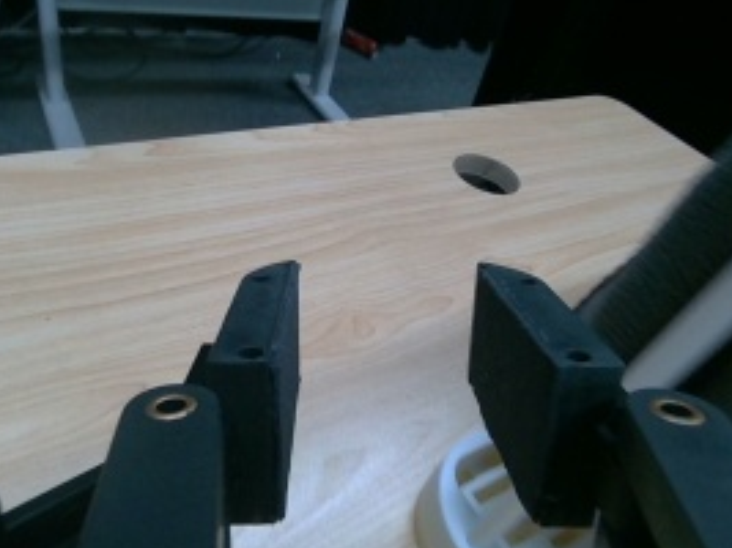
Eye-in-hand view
- Find the depth of the surface at (341, 300).
- 302 mm
- Find the depth of the surface at (346, 453).
- 238 mm
- Find the depth of the surface at (322, 467).
- 231 mm
- Find the depth of the surface at (130, 228).
- 301 mm
- Find the depth of the surface at (242, 511).
- 79 mm
